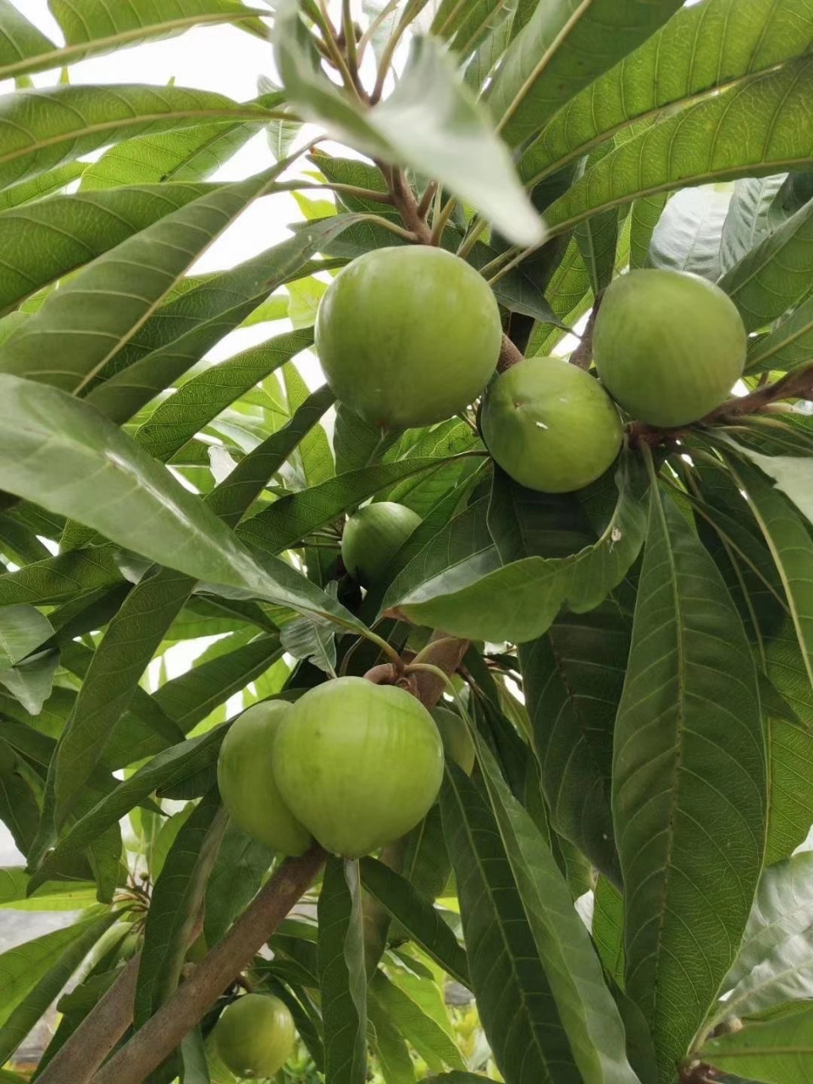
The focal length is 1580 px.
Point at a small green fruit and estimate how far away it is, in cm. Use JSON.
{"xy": [356, 765], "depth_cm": 61.7}
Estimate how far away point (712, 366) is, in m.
0.650
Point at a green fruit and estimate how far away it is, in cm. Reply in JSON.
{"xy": [409, 336], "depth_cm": 61.2}
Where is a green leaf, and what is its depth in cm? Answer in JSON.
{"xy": [686, 785], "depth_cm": 65.8}
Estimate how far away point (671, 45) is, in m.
0.647
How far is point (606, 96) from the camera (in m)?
0.671
